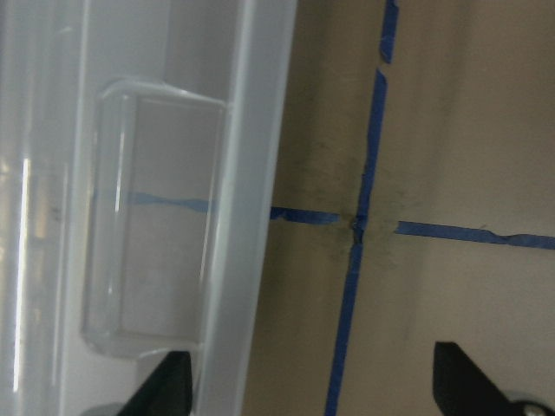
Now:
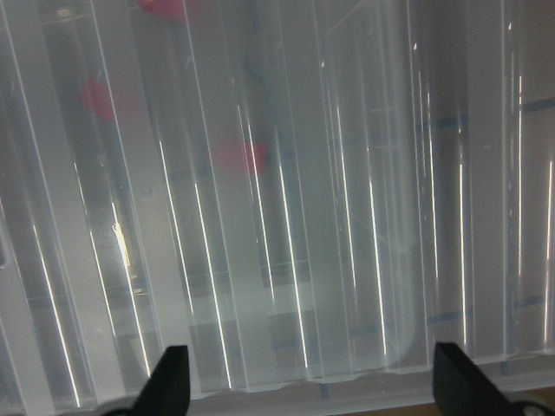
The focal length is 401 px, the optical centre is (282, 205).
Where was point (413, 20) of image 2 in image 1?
[287, 58]
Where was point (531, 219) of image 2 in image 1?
[392, 386]
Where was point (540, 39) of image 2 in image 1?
[461, 140]
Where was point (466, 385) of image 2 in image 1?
on the gripper
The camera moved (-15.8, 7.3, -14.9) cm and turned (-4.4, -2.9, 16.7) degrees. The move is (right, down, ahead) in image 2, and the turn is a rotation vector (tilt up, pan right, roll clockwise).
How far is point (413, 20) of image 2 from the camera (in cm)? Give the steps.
Same point in image 1: (287, 58)
Lens distortion: small
With the camera's turn undone = (287, 58) rotated by (4.4, 2.9, -16.7) degrees = (259, 25)
Parallax in x = 259 - 413 = -154 px
Pixels from centre = 259 - 282 = -23 px
Depth = (focal length * move right - pixels from centre * move ahead) / parallax = (401 * (-15.8) - (-23) * (-14.9)) / (-154) = (-6335.8 - 342.7) / (-154) = -6678.5 / (-154) = 43.4 cm
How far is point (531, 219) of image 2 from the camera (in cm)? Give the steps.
Same point in image 1: (392, 386)
Lens distortion: small
With the camera's turn undone = (392, 386) rotated by (4.4, 2.9, -16.7) degrees = (453, 312)
Parallax in y = 312 - 219 = 93 px
Pixels from centre = 312 - 205 = 107 px
Depth = (focal length * move down - pixels from centre * move ahead) / parallax = (401 * 7.3 - 107 * (-14.9)) / 93 = (2927.3 - (-1594.3)) / 93 = 4521.6 / 93 = 48.6 cm
